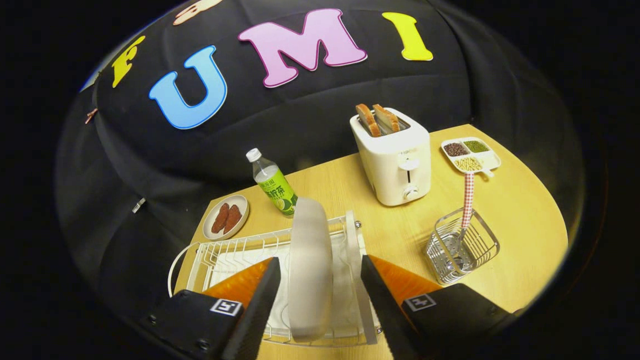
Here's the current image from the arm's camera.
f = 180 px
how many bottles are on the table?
One bottle

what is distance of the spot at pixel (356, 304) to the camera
0.204 metres

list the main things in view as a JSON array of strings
["white toaster", "bread slices", "bottle with green label", "plate with reddish-brown sausage-like items", "white wire rack", "pale dish", "wire basket", "red and white checked handle", "divided white dish", "wooden table", "colorful letters", "gripper fingers"]

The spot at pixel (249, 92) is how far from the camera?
0.469 metres

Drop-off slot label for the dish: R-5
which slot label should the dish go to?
R-5

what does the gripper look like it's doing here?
It seems to be handling a pale dish at the white wire rack, either putting it in or taking it out.

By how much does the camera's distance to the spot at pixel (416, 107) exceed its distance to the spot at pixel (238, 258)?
0.193 metres

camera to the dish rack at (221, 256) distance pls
0.380 metres

